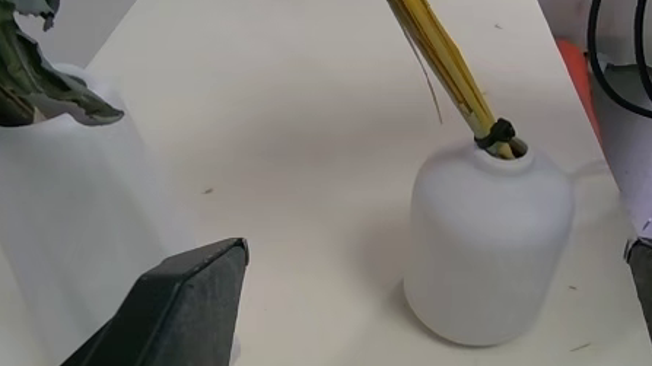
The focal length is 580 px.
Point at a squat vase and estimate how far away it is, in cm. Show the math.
Pixel: (486, 247)
Edge pixels: (409, 235), (562, 257)
Apparent size = sqrt((562 - 409)**2 + (257 - 235)**2) = 155 px
Physical size ~ 6.4 cm
Distance from the camera = focal length * physical size / apparent size = 580 * 6.4 / 155 = 23.9 cm
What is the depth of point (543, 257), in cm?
23.1
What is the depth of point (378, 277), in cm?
29.5
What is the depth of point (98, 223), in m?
0.187
